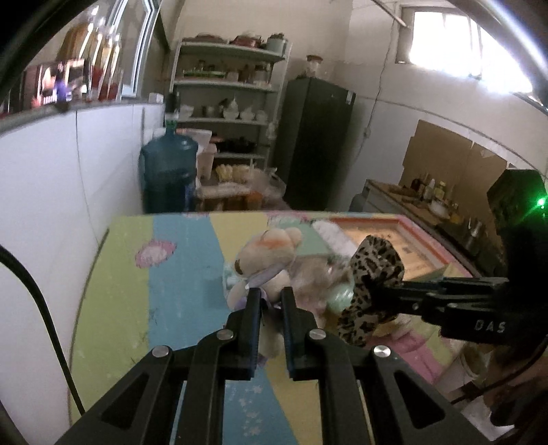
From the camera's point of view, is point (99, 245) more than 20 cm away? yes
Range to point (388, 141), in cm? I'd estimate 161.4 cm.
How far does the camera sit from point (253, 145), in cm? 195.7 cm or so.
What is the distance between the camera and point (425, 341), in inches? 9.9 in, roughly.
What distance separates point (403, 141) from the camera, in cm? I'd say 147.2 cm.
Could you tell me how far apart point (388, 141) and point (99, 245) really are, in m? They're about 2.166 m apart.
